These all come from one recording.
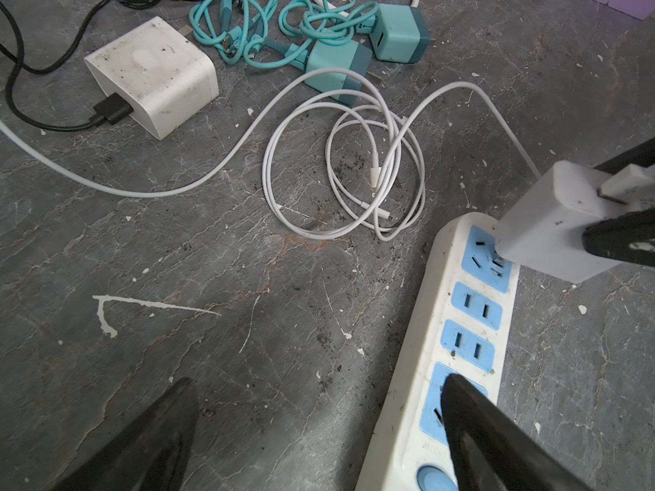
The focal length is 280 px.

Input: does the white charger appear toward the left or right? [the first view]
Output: Left
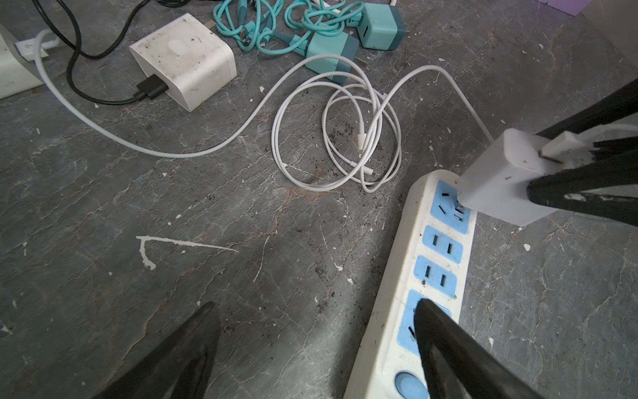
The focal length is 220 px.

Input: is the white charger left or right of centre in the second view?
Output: Left
